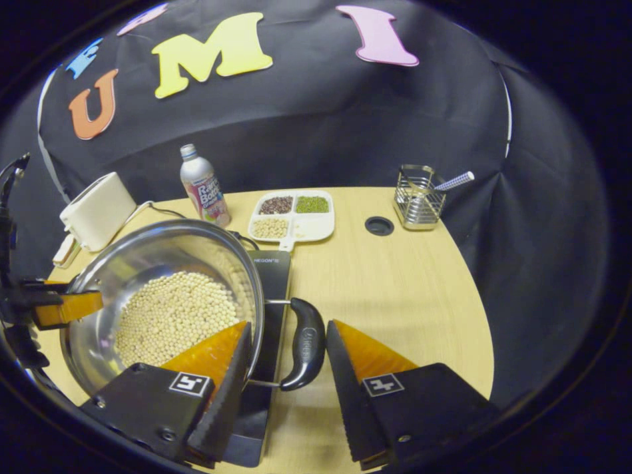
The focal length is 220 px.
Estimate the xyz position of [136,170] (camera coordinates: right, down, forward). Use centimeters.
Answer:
(-59.6, -26.7, 50.1)

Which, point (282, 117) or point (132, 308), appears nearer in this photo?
point (132, 308)

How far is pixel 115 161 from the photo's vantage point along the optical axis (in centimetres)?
44.9

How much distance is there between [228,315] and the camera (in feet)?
0.605

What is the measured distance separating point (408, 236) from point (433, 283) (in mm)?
108

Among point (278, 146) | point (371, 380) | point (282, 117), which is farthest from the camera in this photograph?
point (278, 146)

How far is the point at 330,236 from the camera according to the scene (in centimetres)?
35.3

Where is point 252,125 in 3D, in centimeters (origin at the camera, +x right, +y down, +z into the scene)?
(-15.2, -32.5, 46.1)

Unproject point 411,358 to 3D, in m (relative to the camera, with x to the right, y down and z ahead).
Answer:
(0.113, 0.151, 0.187)

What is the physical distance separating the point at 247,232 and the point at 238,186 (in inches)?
11.12

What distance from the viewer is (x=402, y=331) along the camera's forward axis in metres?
0.217

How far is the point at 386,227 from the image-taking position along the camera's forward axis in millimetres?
362

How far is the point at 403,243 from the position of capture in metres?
0.328

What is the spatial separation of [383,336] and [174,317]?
0.775ft

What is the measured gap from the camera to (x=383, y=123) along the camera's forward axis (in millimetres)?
455

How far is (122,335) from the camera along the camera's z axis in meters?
0.152

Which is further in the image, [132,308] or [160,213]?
[160,213]

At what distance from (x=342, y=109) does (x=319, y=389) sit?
595 mm

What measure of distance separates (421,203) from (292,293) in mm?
257

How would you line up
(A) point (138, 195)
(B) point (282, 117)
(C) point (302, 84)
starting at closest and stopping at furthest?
(C) point (302, 84)
(B) point (282, 117)
(A) point (138, 195)

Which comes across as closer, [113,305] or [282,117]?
[113,305]

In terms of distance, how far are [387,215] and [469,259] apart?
654 mm

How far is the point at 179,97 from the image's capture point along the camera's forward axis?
371mm
